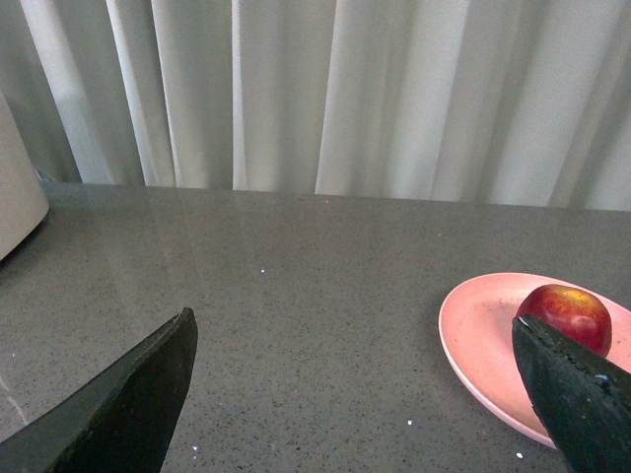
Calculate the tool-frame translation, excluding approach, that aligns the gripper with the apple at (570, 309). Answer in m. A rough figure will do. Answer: 0.22 right; 0.16 down
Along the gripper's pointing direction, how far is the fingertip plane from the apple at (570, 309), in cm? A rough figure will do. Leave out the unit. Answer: 20
